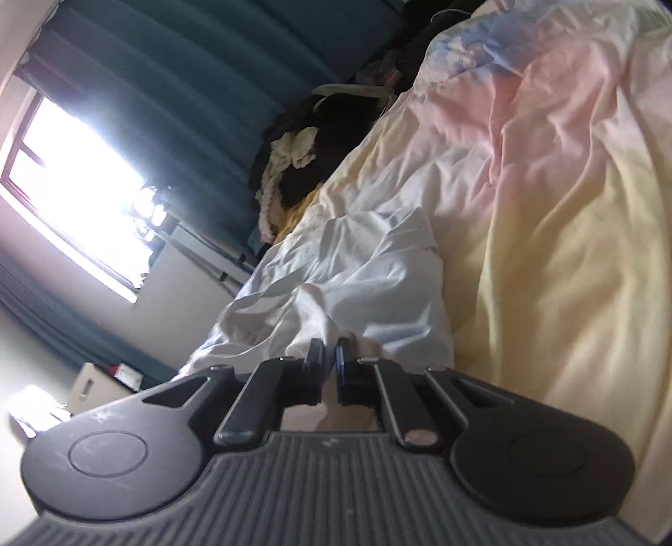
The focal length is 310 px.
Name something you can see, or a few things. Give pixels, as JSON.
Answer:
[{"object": "bright window", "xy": [80, 185]}]

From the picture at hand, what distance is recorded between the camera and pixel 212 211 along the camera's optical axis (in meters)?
1.449

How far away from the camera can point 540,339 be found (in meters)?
0.141

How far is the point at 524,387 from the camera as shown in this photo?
133 millimetres

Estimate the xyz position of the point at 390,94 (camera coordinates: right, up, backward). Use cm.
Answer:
(24.6, 69.3, -106.9)

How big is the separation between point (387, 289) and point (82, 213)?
6.166 ft

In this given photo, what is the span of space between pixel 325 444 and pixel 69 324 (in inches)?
83.12

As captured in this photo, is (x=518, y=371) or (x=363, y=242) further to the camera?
(x=363, y=242)

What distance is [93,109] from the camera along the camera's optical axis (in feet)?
3.598

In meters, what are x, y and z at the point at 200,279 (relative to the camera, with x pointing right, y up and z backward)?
(-0.692, -0.045, -1.619)

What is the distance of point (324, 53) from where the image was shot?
1.299 m

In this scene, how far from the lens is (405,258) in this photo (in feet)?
0.748

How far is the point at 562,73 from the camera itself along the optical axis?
220 mm

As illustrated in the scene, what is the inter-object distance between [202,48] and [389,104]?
0.982 metres

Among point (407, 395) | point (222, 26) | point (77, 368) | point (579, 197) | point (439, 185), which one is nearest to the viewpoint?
point (407, 395)

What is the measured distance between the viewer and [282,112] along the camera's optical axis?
1390 millimetres

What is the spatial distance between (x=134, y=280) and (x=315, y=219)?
1.585 m

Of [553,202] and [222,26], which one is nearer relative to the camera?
[553,202]
